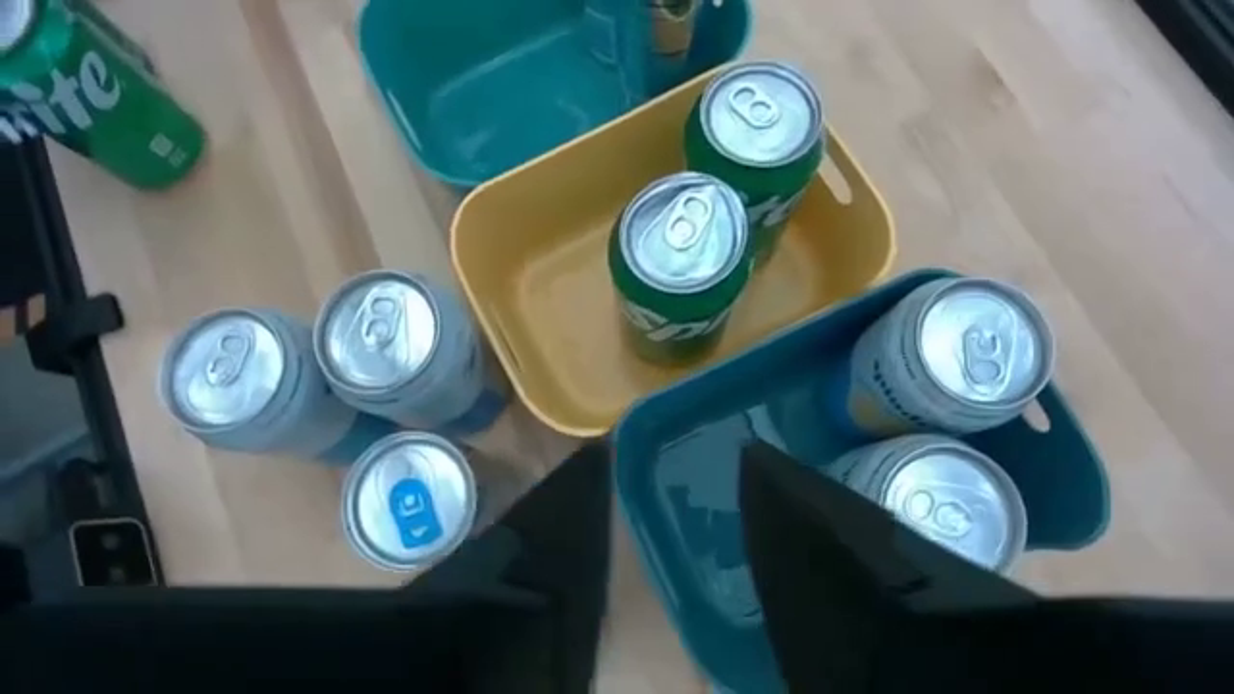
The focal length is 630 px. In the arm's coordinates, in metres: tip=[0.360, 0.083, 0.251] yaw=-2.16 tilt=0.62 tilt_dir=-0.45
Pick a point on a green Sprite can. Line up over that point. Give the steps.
Green Sprite can: pixel (756, 143)
Where the gripper would land: (680, 496)
Offset right in the picture ~ 0.036 m
Offset up in the picture ~ 0.144 m
Picture right, in the arm's axes = (cos(yaw), sin(yaw)) = (cos(-2.16), sin(-2.16)) = (-0.556, -0.831)
Picture up, in the arm's axes = (-sin(yaw), cos(yaw)) = (0.831, -0.556)
Move = offset right * picture right + offset up * picture up = 0.036 * (-0.556, -0.831) + 0.144 * (0.831, -0.556) = (0.100, -0.110) m
Goal = tip + move = (0.360, 0.083) + (0.100, -0.110) = (0.460, -0.027) m
Distance to move = sqrt(0.100**2 + (-0.110)**2) = 0.149 m
Already lined up (within 0.02 m)? 0.149 >= 0.02, so no
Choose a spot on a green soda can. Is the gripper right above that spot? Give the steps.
Green soda can: pixel (679, 241)
Where the gripper would land: (680, 496)
Offset right in the picture ~ 0.002 m
Offset up in the picture ~ 0.099 m
Picture right, in the arm's axes = (cos(yaw), sin(yaw)) = (cos(-2.16), sin(-2.16)) = (-0.556, -0.831)
Picture up, in the arm's axes = (-sin(yaw), cos(yaw)) = (0.831, -0.556)
Move = offset right * picture right + offset up * picture up = 0.002 * (-0.556, -0.831) + 0.099 * (0.831, -0.556) = (0.081, -0.057) m
Goal = tip + move = (0.360, 0.083) + (0.081, -0.057) = (0.441, 0.026) m
Distance to move = sqrt(0.081**2 + (-0.057)**2) = 0.099 m
Lined up (within 0.02 m)? 0.099 >= 0.02, so no
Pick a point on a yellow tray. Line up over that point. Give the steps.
Yellow tray: pixel (533, 220)
Where the gripper would land: (680, 496)
Offset right in the picture ~ -0.081 m
Offset up in the picture ~ 0.154 m
Picture right, in the arm's axes = (cos(yaw), sin(yaw)) = (cos(-2.16), sin(-2.16)) = (-0.556, -0.831)
Picture up, in the arm's axes = (-sin(yaw), cos(yaw)) = (0.831, -0.556)
Move = offset right * picture right + offset up * picture up = -0.081 * (-0.556, -0.831) + 0.154 * (0.831, -0.556) = (0.173, -0.018) m
Goal = tip + move = (0.360, 0.083) + (0.173, -0.018) = (0.533, 0.065) m
Distance to move = sqrt(0.173**2 + (-0.018)**2) = 0.174 m
Already lined up (within 0.02 m)? 0.174 >= 0.02, so no
